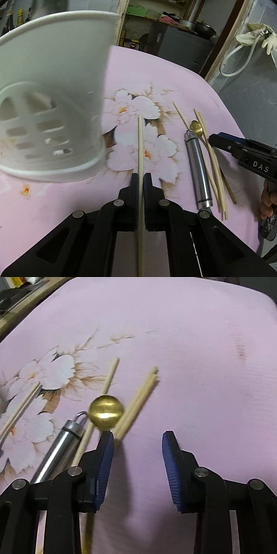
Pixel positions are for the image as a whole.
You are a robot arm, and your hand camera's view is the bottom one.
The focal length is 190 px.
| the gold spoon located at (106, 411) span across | 2.8 centimeters |
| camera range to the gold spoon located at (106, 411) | 14.3 centimeters |
